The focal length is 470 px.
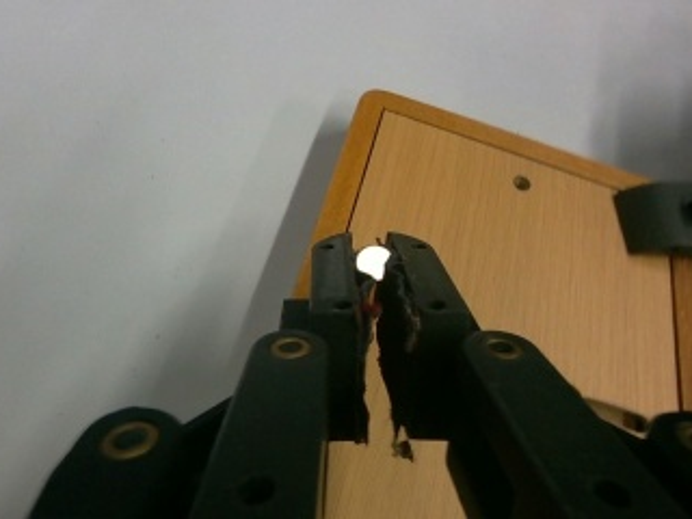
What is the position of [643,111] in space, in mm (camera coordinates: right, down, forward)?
(156, -78, 252)

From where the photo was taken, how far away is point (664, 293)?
0.161 metres

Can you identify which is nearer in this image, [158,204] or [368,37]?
[158,204]

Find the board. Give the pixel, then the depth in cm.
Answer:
[517, 293], 14.7 cm

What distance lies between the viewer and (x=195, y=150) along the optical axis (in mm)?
152

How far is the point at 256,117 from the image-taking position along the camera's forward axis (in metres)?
0.165

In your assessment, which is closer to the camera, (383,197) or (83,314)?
(83,314)

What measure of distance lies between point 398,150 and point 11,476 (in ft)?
0.447

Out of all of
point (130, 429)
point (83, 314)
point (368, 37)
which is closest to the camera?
point (130, 429)

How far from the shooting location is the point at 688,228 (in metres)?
0.153

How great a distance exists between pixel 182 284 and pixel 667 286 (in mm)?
158

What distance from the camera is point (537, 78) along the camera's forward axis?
0.754 feet

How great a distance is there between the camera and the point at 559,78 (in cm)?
23.6

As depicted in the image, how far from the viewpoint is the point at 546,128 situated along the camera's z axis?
21.9 centimetres

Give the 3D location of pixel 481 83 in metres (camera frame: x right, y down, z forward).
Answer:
(0.061, -0.080, 0.214)

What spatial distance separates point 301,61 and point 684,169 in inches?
7.95

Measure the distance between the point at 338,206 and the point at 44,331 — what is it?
8.5 cm

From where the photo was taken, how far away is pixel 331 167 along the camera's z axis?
0.552ft
